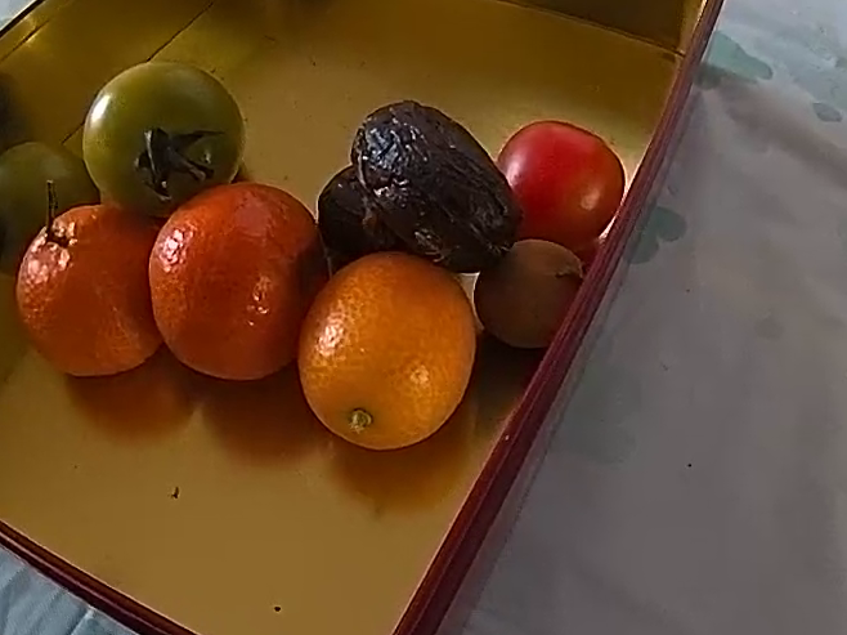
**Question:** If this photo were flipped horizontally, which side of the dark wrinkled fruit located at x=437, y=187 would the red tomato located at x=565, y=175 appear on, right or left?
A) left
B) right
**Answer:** A) left

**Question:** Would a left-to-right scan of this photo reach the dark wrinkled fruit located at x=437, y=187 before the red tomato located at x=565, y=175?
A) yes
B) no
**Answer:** A) yes

